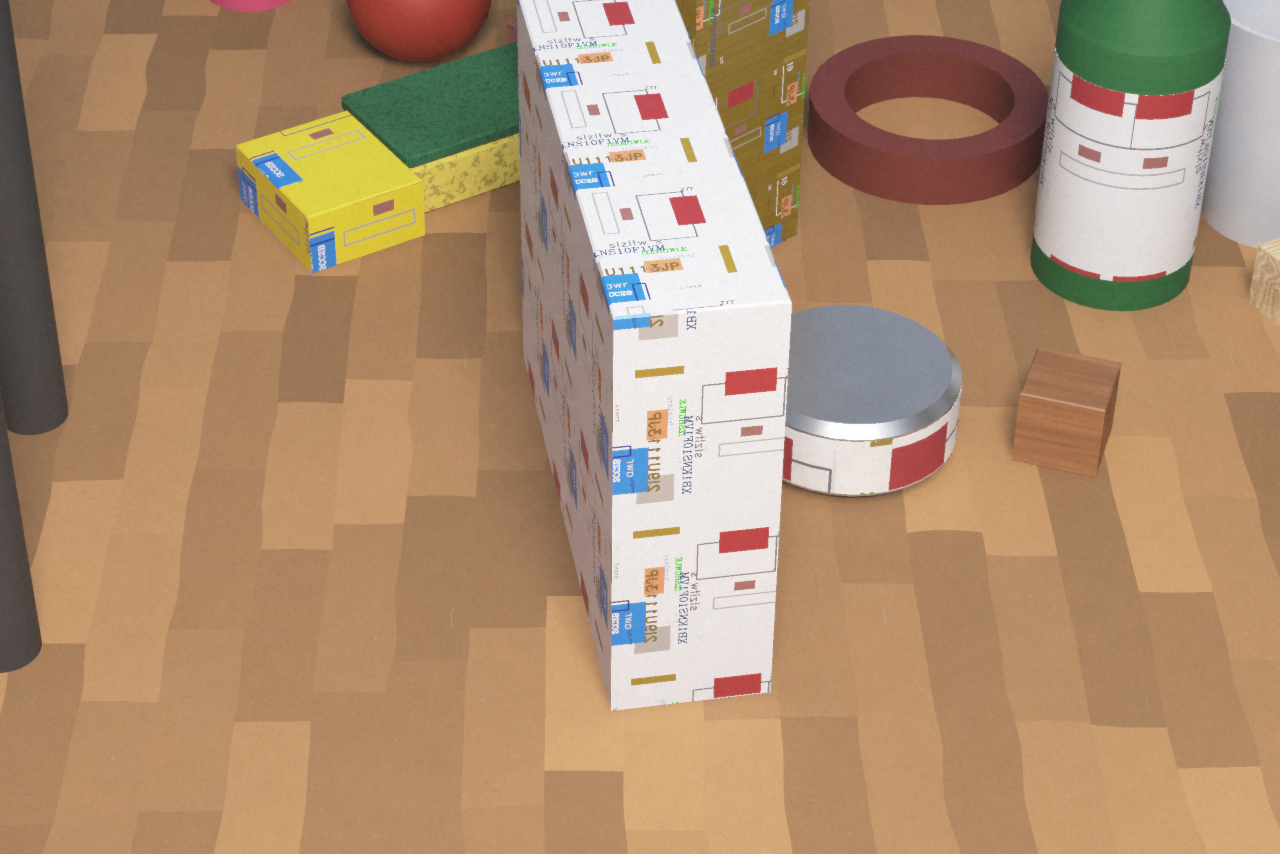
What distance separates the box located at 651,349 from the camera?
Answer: 85.2 centimeters
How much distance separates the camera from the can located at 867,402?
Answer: 102.8 centimeters
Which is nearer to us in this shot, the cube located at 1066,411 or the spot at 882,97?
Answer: the cube located at 1066,411
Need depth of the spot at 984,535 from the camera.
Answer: 102.2 centimeters
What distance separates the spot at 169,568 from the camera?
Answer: 100.2 centimeters
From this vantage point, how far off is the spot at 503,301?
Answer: 113.8 centimeters
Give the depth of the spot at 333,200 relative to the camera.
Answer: 114.4 centimeters
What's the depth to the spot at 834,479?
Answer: 102.9 centimeters
